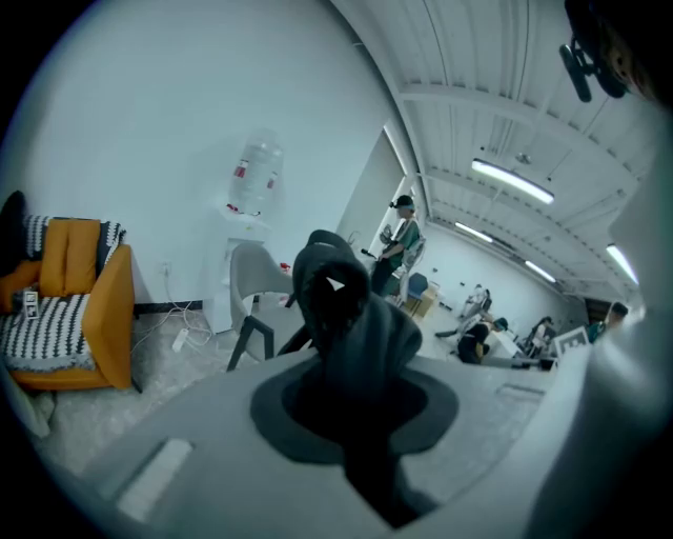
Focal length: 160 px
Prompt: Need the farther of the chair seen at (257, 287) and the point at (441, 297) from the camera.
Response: point at (441, 297)

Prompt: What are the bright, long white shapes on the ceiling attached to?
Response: The long white lights are attached to the underside of the ceiling.

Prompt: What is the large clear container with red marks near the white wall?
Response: A water cooler bottle

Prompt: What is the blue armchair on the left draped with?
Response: The armchair is orange; it has a black-and-white patterned cloth.

